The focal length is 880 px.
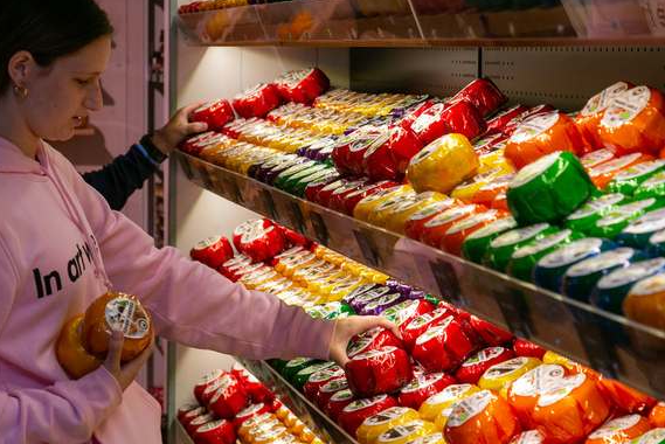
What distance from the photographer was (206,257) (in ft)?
9.24

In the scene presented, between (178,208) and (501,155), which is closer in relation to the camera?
(501,155)

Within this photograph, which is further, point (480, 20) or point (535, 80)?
point (535, 80)

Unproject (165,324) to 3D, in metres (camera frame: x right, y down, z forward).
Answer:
(-0.38, 0.23, 2.01)

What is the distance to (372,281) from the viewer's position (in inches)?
89.8

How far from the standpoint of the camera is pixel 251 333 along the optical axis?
1986 mm

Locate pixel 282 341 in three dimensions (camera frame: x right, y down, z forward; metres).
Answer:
(-0.11, 0.27, 1.96)

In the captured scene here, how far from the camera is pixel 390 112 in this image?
2.12m

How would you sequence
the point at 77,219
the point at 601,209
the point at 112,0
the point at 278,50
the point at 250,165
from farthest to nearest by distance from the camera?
the point at 112,0
the point at 278,50
the point at 250,165
the point at 77,219
the point at 601,209

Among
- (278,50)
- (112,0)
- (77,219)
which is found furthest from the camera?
(112,0)

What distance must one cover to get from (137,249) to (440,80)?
0.91 meters

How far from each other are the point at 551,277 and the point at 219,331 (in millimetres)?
1132

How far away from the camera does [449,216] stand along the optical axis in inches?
51.1

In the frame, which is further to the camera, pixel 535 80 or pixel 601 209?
pixel 535 80

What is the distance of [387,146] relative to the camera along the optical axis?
1.64 metres

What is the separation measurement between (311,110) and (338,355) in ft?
3.04

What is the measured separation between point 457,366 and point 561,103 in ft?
1.95

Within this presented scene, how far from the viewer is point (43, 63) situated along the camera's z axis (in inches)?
59.0

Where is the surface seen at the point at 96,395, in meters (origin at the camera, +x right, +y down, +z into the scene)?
(-0.40, 0.29, 1.48)

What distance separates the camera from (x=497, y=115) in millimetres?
1830

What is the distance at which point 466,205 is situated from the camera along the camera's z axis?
1353mm

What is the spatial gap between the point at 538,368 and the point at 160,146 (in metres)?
1.61

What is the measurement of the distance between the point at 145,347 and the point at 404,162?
583mm
